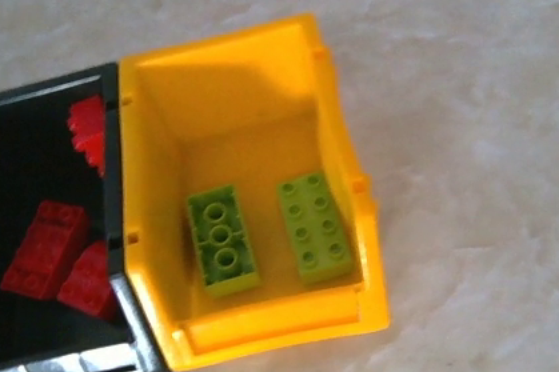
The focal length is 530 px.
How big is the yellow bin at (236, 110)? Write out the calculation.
Real span: about 18.0 cm
Opposite edges: (210, 40), (273, 347)
Span in pixels = sqrt((273 - 210)^2 + (347 - 40)^2) = 313 px
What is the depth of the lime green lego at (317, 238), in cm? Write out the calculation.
Real span: about 6.5 cm
Opposite edges: (299, 178), (329, 278)
Span in pixels = sqrt((329 - 299)^2 + (278 - 178)^2) = 104 px
Distance = focal length * real span / span in pixels = 530 * 6.5 / 104 = 33.1 cm
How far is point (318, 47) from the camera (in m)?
0.29
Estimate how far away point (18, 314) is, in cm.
33.8
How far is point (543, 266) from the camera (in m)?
0.30
